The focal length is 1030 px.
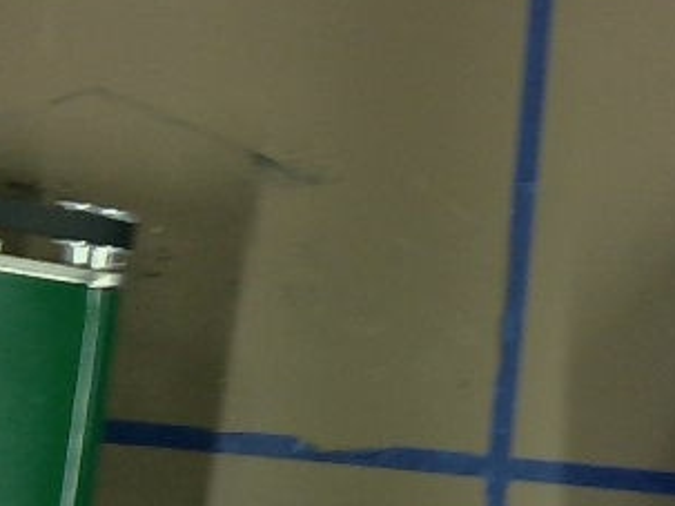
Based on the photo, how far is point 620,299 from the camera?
0.424 metres

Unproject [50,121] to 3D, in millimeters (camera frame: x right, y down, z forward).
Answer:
(-113, -51, 425)

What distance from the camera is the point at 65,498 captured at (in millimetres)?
353

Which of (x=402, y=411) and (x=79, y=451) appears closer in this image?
(x=79, y=451)

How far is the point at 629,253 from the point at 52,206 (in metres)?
0.228

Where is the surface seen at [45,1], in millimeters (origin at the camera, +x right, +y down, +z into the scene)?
(-114, -98, 427)

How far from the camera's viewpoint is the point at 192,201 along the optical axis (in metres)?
0.424

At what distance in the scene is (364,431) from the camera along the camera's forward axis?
0.422 m

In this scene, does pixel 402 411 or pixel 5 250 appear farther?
pixel 402 411

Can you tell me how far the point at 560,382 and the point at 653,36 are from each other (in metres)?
0.148

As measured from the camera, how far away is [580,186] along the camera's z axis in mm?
425

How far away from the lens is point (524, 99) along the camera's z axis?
0.426 m

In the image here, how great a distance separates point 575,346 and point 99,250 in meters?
0.196

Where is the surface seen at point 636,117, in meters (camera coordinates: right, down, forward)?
(0.124, -0.056, 0.426)

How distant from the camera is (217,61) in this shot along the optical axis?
42.6 centimetres

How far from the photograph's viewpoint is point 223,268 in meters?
0.423

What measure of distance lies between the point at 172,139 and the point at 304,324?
0.297 feet

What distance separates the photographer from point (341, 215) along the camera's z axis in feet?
1.393

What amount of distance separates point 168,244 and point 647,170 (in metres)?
0.199

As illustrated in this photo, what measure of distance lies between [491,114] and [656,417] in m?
0.144

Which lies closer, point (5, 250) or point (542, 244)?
point (5, 250)
